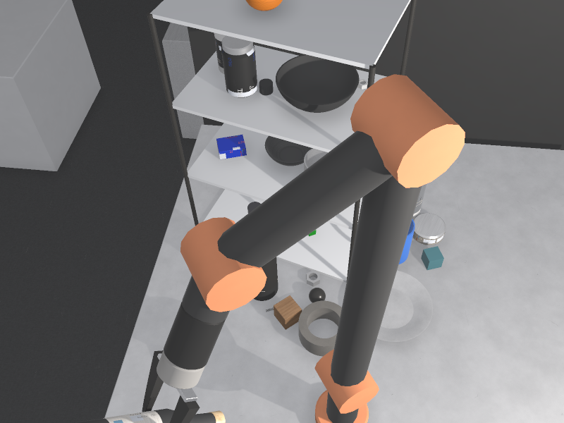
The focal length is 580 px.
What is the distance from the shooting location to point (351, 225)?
4.093 feet

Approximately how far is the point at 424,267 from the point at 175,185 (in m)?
1.390

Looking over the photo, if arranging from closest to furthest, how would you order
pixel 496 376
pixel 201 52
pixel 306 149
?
pixel 496 376, pixel 306 149, pixel 201 52

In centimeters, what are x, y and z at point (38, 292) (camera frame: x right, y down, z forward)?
(-92.0, 30.5, 219.3)

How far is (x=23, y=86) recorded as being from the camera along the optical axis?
227.6cm

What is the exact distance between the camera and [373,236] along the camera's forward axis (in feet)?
2.310

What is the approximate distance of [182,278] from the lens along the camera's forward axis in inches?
56.34

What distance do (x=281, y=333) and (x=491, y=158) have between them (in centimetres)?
81.3

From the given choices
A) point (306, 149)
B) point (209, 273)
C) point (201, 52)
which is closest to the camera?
point (209, 273)

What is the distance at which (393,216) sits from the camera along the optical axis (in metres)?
0.668

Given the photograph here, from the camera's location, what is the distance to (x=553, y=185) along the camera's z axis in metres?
1.596

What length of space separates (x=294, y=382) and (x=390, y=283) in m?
0.552

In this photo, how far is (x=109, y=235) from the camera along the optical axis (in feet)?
7.742

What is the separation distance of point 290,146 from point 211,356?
1.716 ft

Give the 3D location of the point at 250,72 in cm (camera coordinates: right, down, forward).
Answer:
(-6.3, -27.9, 116.2)

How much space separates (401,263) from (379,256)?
740 millimetres

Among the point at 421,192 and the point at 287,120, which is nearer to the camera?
the point at 287,120

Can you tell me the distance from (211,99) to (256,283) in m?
0.585

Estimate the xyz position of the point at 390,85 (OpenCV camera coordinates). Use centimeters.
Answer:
(11.2, -13.0, 59.8)

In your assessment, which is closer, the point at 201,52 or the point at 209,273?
the point at 209,273

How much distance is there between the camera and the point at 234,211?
155.6cm

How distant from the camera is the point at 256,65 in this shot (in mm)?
1278

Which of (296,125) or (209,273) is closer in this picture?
(209,273)
